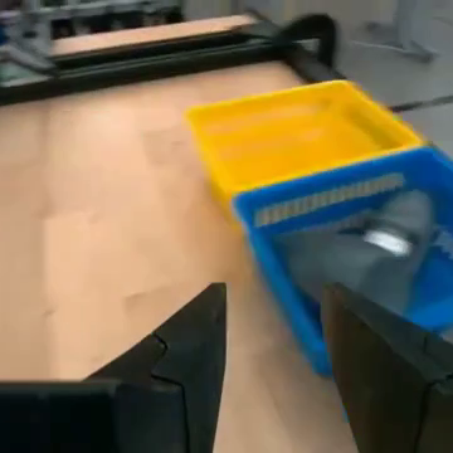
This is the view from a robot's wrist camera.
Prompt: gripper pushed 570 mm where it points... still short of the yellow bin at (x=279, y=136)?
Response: no

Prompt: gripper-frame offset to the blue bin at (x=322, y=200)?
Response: 49 mm to the right, 22 mm down, 165 mm forward

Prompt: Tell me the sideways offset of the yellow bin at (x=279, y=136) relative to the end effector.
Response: 30 mm to the right

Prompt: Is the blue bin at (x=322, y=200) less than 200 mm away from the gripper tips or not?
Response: yes

